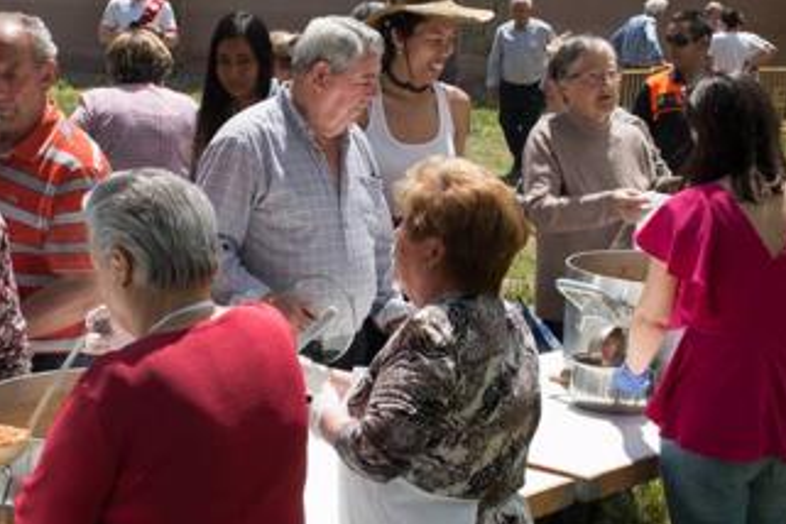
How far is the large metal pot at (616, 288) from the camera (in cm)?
468.0
